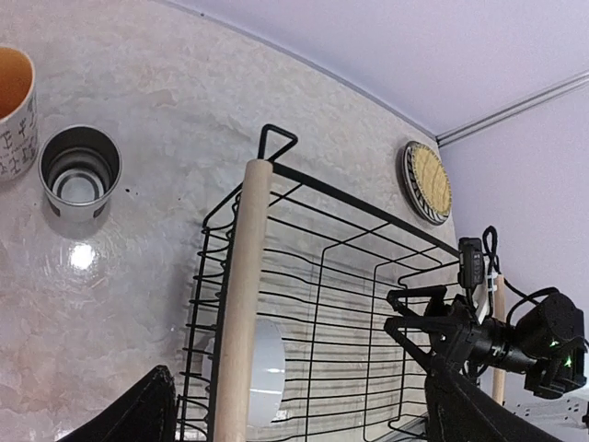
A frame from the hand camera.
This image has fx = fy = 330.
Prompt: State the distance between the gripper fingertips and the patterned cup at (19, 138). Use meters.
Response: 0.282

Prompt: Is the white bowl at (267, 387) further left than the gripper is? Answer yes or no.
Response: yes

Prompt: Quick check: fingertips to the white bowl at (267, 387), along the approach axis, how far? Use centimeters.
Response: 10.2

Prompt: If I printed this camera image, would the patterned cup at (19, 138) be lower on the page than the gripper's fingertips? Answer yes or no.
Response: no

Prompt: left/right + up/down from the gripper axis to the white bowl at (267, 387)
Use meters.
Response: 0.024 to the left, then 0.150 down

